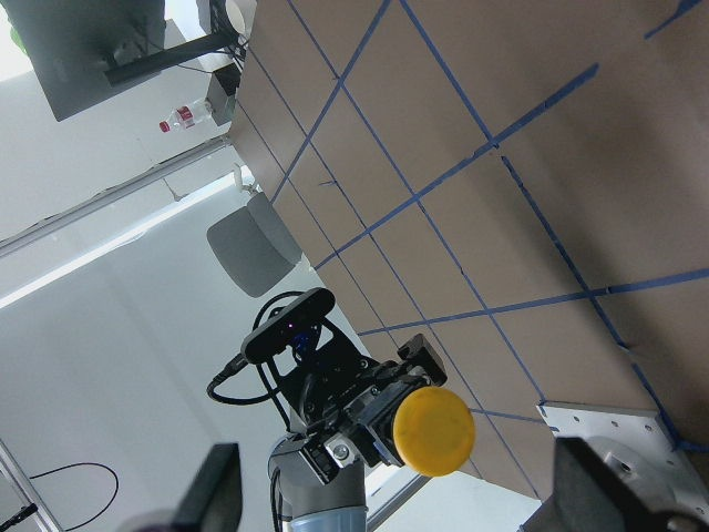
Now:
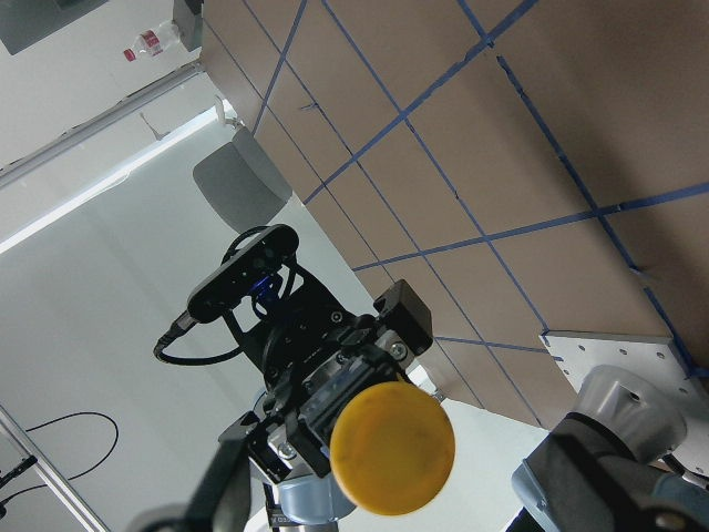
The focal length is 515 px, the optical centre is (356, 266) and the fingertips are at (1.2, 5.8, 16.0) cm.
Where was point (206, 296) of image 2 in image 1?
[258, 343]
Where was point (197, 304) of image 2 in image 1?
[251, 349]
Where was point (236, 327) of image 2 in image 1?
[276, 372]
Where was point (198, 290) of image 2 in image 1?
[253, 338]
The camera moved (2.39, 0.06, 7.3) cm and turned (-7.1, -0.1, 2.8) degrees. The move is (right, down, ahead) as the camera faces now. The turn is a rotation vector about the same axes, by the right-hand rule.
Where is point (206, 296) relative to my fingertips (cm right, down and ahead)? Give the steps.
In image 1: (258, 343)
Lens distortion: small
Without the rotation = (258, 343) rotated by (7.1, 0.1, -2.8) degrees = (262, 283)
Shift in x = 262 - 206 = 56 px
Pixels from centre = 262 - 356 = -94 px
Depth = (focal length × move right - pixels from centre × move ahead) / shift = (515 × 2.39 - (-94) × 7.3) / 56 = (1230.85 - (-686.2)) / 56 = 1917.05 / 56 = 34.2 cm
Right of the camera = (x - centre x) × depth / focal length = (206 - 356) × 34.2 / 515 = -10.0 cm
Down from the camera = (y - centre y) × depth / focal length = (296 - 266) × 34.2 / 515 = 2.0 cm
From the fingertips = (right, down, depth) - fingertips = (-10.0, 2.0, 34.2) - (1.2, 5.8, 16.0) = (-11.2, -3.8, 18.2) cm
Would the fingertips close on that exact spot? no
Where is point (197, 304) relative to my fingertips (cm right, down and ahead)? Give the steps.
In image 1: (251, 349)
Lens distortion: small
Without the rotation = (251, 349) rotated by (7.1, 0.1, -2.8) degrees = (256, 289)
Shift in x = 256 - 197 = 59 px
Pixels from centre = 256 - 356 = -100 px
Depth = (focal length × move right - pixels from centre × move ahead) / shift = (515 × 2.39 - (-100) × 7.3) / 59 = (1230.85 - (-730)) / 59 = 1960.85 / 59 = 33.2 cm
Right of the camera = (x - centre x) × depth / focal length = (197 - 356) × 33.2 / 515 = -10.3 cm
Down from the camera = (y - centre y) × depth / focal length = (304 - 266) × 33.2 / 515 = 2.4 cm
From the fingertips = (right, down, depth) - fingertips = (-10.3, 2.4, 33.2) - (1.2, 5.8, 16.0) = (-11.5, -3.4, 17.2) cm
Would the fingertips close on that exact spot? no
